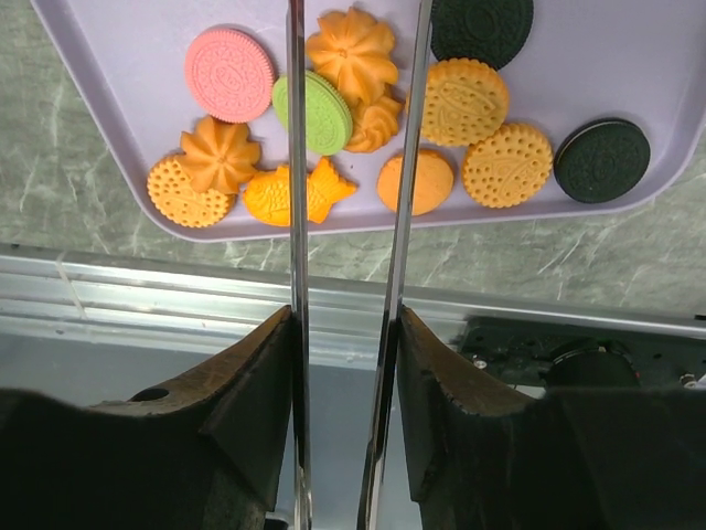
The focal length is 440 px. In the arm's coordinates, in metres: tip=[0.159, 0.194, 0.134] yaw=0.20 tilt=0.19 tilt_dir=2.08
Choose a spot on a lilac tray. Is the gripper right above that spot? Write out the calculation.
Lilac tray: pixel (597, 57)
Where the gripper would land: (366, 157)
Gap right in the picture ~ 0.111 m
Gap up in the picture ~ 0.053 m
Picture right, in the arm's axes = (cos(yaw), sin(yaw)) = (cos(0.20), sin(0.20)) = (0.980, 0.199)
Picture up, in the arm's axes = (-sin(yaw), cos(yaw)) = (-0.199, 0.980)
Move = gap right * picture right + gap up * picture up = 0.111 * (0.980, 0.199) + 0.053 * (-0.199, 0.980) = (0.098, 0.074) m
Target = tip + move = (0.159, 0.194) + (0.098, 0.074) = (0.257, 0.268) m
Length of the move = sqrt(0.098**2 + 0.074**2) = 0.123 m
Lined up (within 0.02 m)? 0.123 >= 0.02, so no
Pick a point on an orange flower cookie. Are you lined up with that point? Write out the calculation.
Orange flower cookie: pixel (505, 170)
Where the gripper would land: (366, 157)
Gap right in the picture ~ 0.075 m
Gap up in the picture ~ -0.002 m
Picture right, in the arm's axes = (cos(yaw), sin(yaw)) = (cos(0.20), sin(0.20)) = (0.980, 0.199)
Picture up, in the arm's axes = (-sin(yaw), cos(yaw)) = (-0.199, 0.980)
Move = gap right * picture right + gap up * picture up = 0.075 * (0.980, 0.199) + (-0.002) * (-0.199, 0.980) = (0.074, 0.013) m
Target = tip + move = (0.159, 0.194) + (0.074, 0.013) = (0.233, 0.207) m
Length of the move = sqrt(0.074**2 + 0.013**2) = 0.075 m
Lined up (within 0.02 m)? 0.075 >= 0.02, so no
